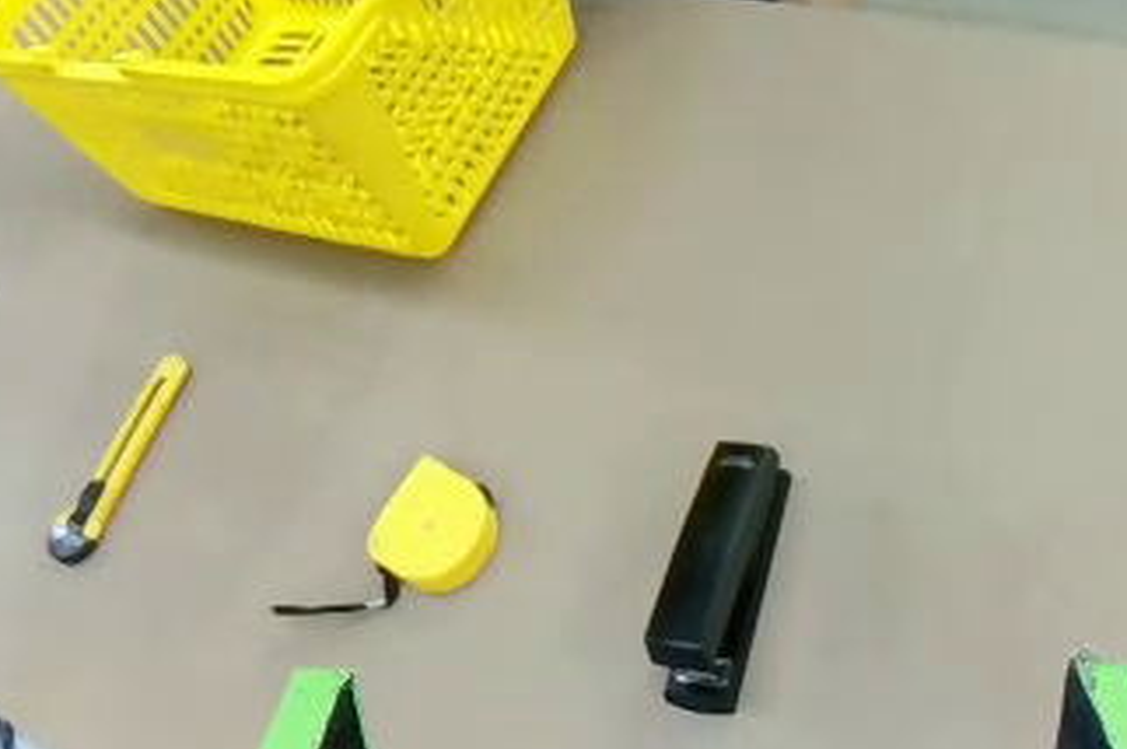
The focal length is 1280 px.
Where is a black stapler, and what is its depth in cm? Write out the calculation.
Position in the image: (719, 568)
Opposite edges: (682, 708), (746, 446)
Size in pixels = √((746 - 682)² + (708 - 446)²) = 270 px
True size ≈ 11.9 cm
Distance = focal length × true size / size in pixels = 1280 × 11.9 / 270 = 56.4 cm
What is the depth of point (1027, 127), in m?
0.68
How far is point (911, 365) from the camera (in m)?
0.61
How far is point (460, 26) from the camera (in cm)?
67.5
